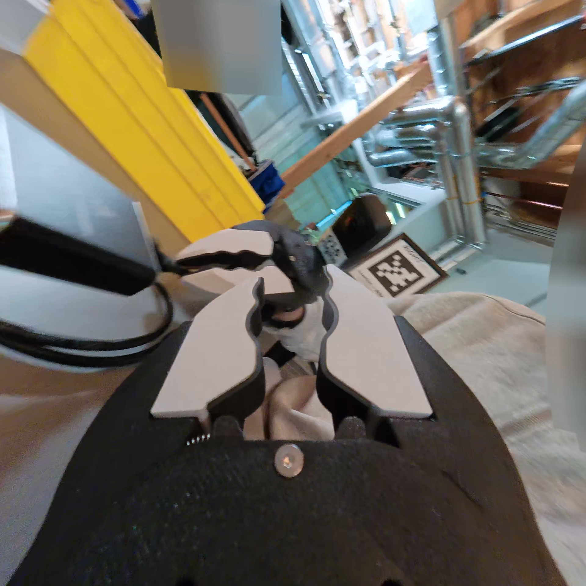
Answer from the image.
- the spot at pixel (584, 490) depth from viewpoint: 188 mm
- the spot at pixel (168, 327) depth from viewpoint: 188 mm
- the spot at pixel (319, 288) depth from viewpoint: 243 mm
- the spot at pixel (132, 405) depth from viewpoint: 64 mm
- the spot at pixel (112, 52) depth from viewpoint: 249 mm
